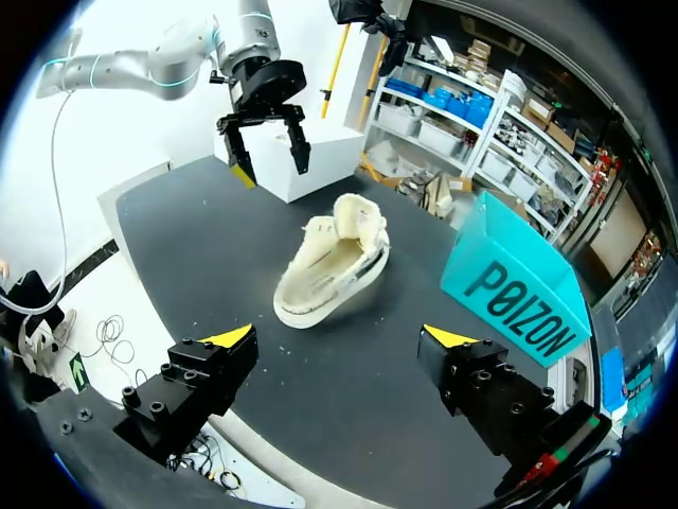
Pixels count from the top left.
Relative to the camera, point (485, 215) is deeper than point (164, 339) by 15 cm.
Between point (381, 167) and point (250, 358), the one that comes first in depth is point (250, 358).
Looking through the camera, point (404, 76) is about 192 cm away.
